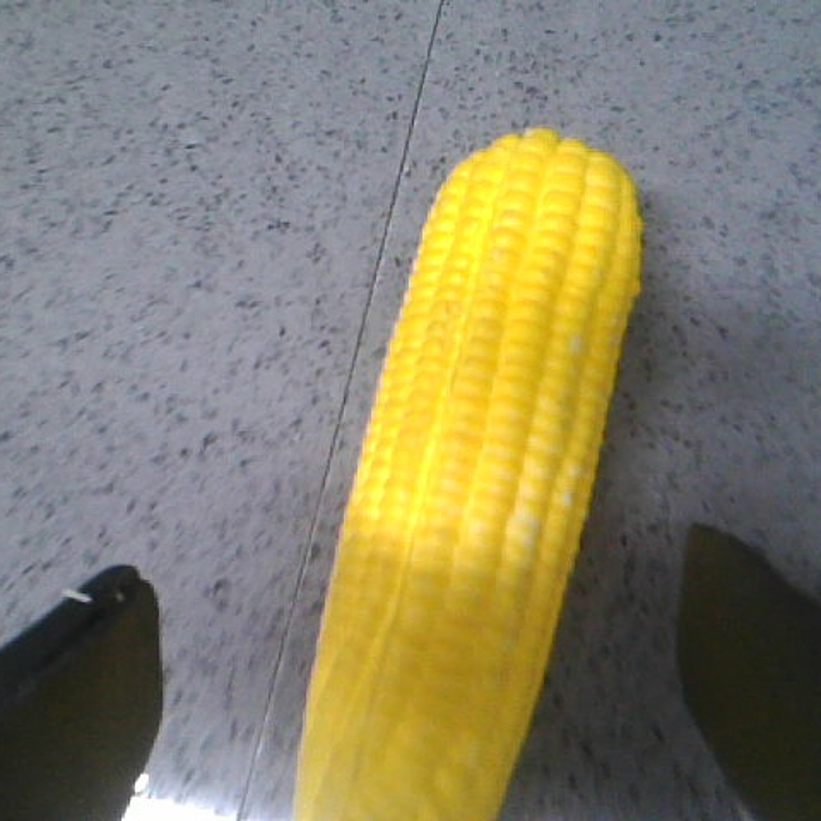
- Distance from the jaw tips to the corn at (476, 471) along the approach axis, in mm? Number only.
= 48
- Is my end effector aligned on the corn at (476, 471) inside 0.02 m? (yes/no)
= Yes.
